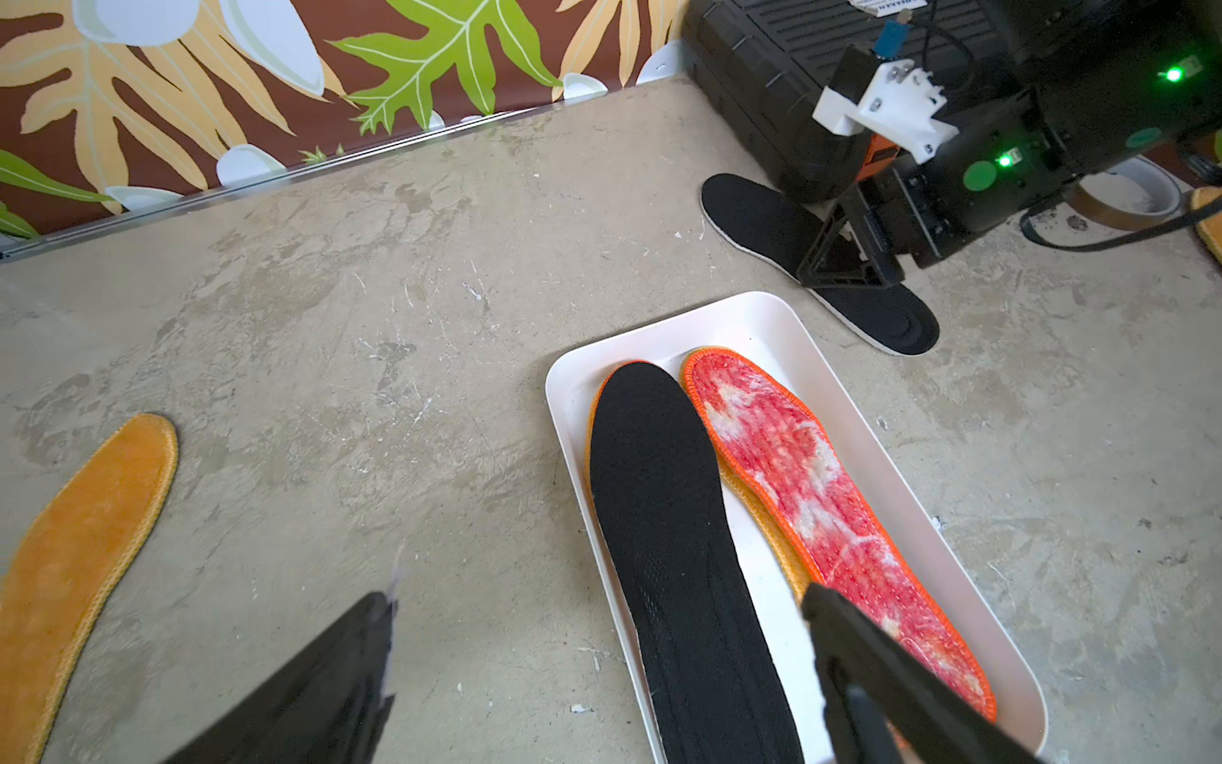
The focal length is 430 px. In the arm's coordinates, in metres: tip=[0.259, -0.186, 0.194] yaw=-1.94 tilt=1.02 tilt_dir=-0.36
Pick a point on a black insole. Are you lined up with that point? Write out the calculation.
Black insole: pixel (655, 481)
Spot straight below the gripper: (613, 639)
Error right in the picture ≈ 0.028 m
Error up in the picture ≈ 0.077 m
Picture right, in the arm's axes = (cos(yaw), sin(yaw)) = (cos(-1.94), sin(-1.94)) = (-0.361, -0.933)
Picture up, in the arm's axes = (-sin(yaw), cos(yaw)) = (0.933, -0.361)
Move = error right × picture right + error up × picture up = 0.028 × (-0.361, -0.933) + 0.077 × (0.933, -0.361) = (0.062, -0.054) m
Goal = tip + move = (0.259, -0.186) + (0.062, -0.054) = (0.321, -0.240) m
Length of the move = √(0.062² + (-0.054)²) = 0.082 m
Lined up (within 0.02 m)? 0.082 ≥ 0.02, so no
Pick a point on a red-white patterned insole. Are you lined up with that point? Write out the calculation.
Red-white patterned insole: pixel (774, 447)
Spot straight below the gripper: (613, 639)
Error right in the picture ≈ 0.109 m
Error up in the picture ≈ 0.102 m
Picture right, in the arm's axes = (cos(yaw), sin(yaw)) = (cos(-1.94), sin(-1.94)) = (-0.361, -0.933)
Picture up, in the arm's axes = (-sin(yaw), cos(yaw)) = (0.933, -0.361)
Move = error right × picture right + error up × picture up = 0.109 × (-0.361, -0.933) + 0.102 × (0.933, -0.361) = (0.056, -0.139) m
Goal = tip + move = (0.259, -0.186) + (0.056, -0.139) = (0.315, -0.325) m
Length of the move = √(0.056² + (-0.139)²) = 0.150 m
Lined up (within 0.02 m)? 0.150 ≥ 0.02, so no
